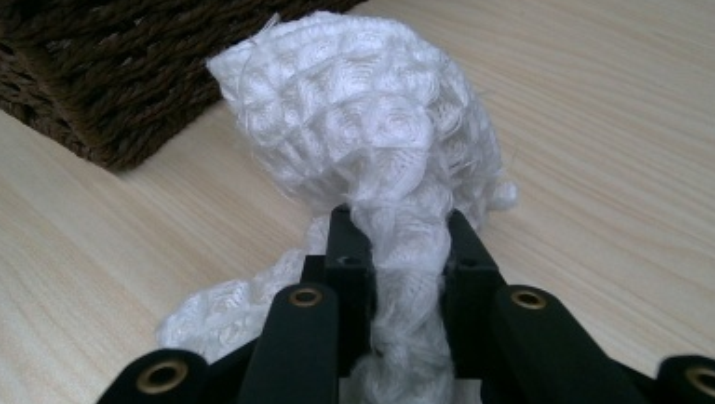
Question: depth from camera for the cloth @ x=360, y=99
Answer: I'd estimate 0.088 m.

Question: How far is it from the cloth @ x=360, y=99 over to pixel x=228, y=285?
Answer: 0.056 m

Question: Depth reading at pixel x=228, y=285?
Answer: Roughly 0.102 m from the viewpoint.

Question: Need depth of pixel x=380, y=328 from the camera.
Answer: It's about 0.077 m away.

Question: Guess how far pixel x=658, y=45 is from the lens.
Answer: I'd say 0.265 m.

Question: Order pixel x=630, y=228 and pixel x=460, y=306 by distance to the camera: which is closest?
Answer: Pixel x=460, y=306 is in front.

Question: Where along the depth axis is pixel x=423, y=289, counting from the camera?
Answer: 0.077 m.

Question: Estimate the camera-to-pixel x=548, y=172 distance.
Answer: Depth: 0.199 m.

